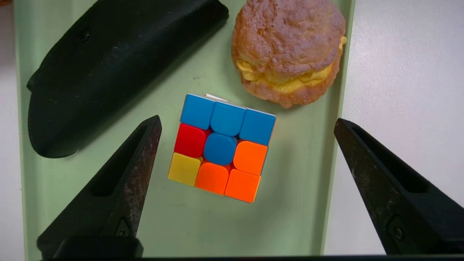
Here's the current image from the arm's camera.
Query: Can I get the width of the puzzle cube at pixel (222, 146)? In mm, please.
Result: 55
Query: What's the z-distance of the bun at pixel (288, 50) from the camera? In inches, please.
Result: 5.1
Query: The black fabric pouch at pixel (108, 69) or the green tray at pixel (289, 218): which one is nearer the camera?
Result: black fabric pouch
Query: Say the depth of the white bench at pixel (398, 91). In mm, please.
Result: 177
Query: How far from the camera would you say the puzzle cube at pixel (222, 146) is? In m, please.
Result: 0.141
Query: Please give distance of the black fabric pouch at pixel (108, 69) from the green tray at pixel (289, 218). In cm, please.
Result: 18.1
